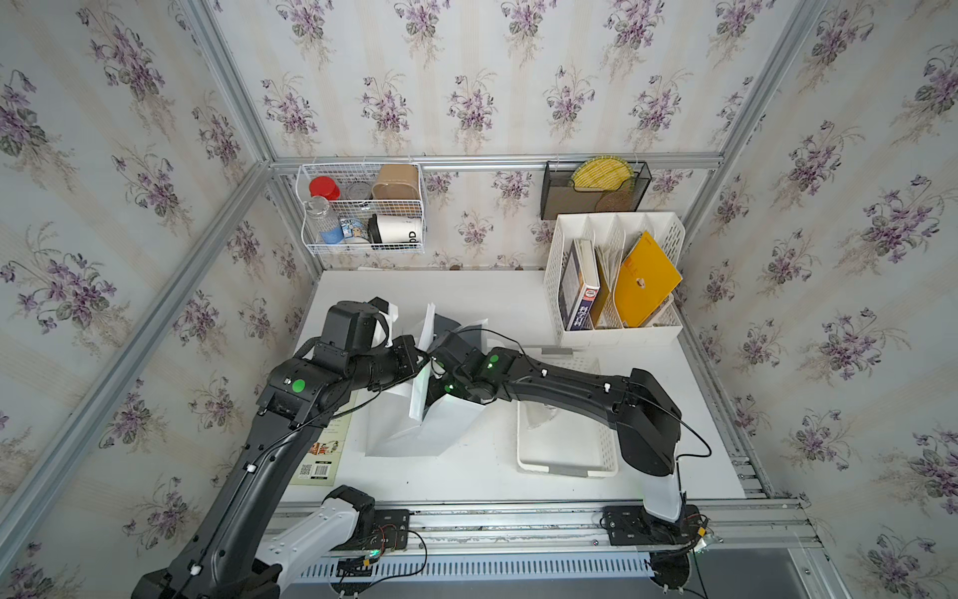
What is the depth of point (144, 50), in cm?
62.4
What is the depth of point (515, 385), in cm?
56.8
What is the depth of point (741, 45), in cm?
78.8
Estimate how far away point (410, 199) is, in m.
0.934
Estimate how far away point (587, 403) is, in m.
0.506
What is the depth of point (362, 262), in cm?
124.5
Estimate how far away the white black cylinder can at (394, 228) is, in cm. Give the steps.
True size: about 13.7 cm
Edge pixels: (367, 228), (421, 228)
Size in the image = 421 - 367 = 54 px
Focal length: about 360 px
Depth = focal length * true size / size in the image = 360 * 13.7 / 54 = 91.3 cm
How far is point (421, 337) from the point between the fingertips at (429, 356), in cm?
3.7
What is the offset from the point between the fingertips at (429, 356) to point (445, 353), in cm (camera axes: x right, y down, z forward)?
3.3, -0.9, -3.4
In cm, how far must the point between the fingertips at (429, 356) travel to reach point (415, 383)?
6.7
